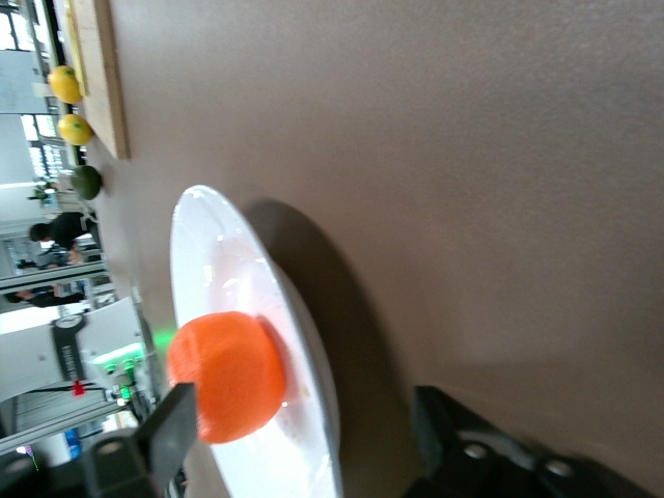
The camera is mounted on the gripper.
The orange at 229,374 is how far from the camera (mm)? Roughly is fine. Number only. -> 202
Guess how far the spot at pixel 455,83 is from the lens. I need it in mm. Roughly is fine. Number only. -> 110
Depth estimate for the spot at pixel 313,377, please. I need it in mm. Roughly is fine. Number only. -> 141
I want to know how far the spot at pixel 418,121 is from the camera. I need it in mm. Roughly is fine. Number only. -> 124
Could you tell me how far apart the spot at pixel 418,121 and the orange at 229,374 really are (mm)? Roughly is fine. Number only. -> 151
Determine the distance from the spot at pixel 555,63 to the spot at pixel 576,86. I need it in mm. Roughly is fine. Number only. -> 7
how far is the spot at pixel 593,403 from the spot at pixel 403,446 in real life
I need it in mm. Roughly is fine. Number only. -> 86
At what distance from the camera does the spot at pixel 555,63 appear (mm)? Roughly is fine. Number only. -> 88
